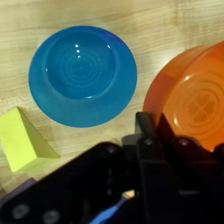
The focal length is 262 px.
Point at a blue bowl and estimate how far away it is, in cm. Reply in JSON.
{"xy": [82, 76], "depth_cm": 33.1}
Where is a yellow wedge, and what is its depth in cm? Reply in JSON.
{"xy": [17, 141], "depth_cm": 32.8}
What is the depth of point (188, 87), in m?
0.197
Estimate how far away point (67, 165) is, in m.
0.107
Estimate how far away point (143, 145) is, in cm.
12.4
